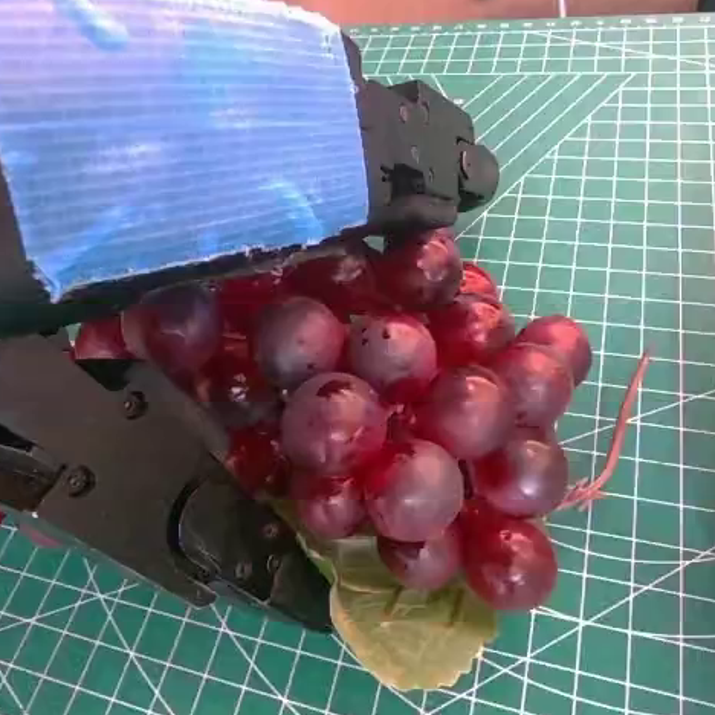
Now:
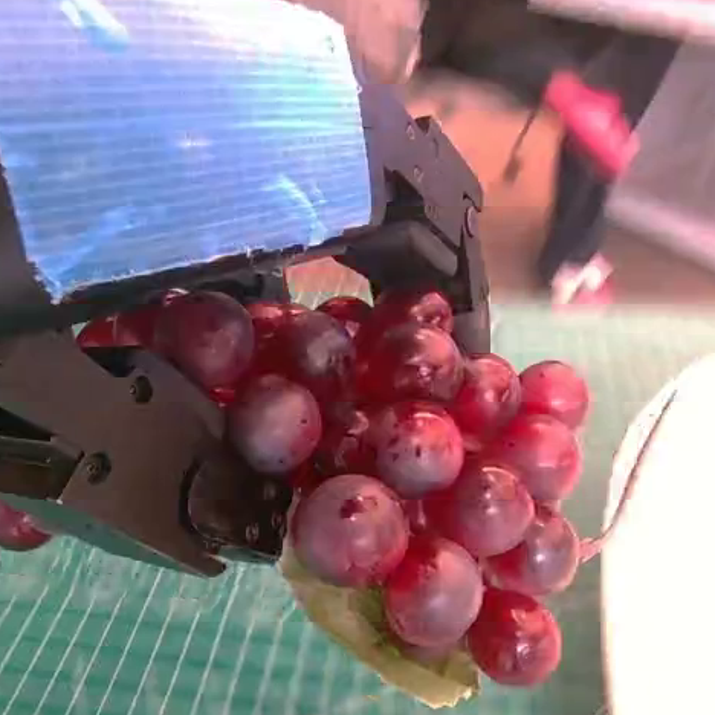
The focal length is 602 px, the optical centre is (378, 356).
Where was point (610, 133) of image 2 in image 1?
out of view
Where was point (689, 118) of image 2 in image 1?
out of view
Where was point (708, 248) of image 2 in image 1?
out of view
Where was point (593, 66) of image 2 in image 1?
out of view
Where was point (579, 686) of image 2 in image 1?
out of view
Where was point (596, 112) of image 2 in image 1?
out of view
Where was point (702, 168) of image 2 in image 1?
out of view
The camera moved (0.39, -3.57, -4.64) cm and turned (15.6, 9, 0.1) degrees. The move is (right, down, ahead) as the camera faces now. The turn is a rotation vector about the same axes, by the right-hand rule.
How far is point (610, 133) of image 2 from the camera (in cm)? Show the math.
Same point in image 1: out of view, so can't triangulate
Estimated depth ~ 131.5 cm
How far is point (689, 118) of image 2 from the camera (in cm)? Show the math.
Same point in image 1: out of view, so can't triangulate
Estimated depth ~ 165.2 cm
